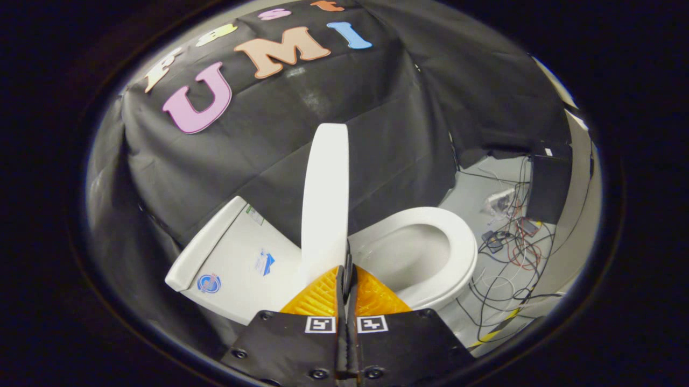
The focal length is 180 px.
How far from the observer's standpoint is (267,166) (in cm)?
58.6

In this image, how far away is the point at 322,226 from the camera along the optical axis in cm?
13.1

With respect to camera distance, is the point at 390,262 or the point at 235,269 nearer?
the point at 235,269

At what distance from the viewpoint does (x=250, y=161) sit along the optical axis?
55.5 cm

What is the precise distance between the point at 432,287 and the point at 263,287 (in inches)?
13.64

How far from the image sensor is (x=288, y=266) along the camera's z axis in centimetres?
42.5

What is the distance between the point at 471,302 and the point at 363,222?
0.651 metres

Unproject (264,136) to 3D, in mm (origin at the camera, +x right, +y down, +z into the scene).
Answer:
(-307, -266, 549)

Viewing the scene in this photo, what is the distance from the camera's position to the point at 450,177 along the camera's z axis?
0.953m

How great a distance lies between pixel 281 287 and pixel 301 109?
2.203ft

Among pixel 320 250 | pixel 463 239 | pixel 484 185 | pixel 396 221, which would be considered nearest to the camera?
pixel 320 250

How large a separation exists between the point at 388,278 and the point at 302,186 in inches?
19.05

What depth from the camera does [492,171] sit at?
0.903 m

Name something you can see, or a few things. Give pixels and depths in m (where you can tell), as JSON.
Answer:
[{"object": "white toilet lid", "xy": [324, 199], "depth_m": 0.133}, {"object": "white tank", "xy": [237, 257], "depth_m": 0.303}, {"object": "dark box", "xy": [549, 188]}]

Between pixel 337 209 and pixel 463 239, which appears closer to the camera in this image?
pixel 337 209

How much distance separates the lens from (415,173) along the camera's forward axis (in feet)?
2.799

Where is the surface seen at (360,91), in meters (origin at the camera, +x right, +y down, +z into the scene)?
(0.054, -0.556, 0.636)

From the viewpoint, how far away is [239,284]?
262 millimetres
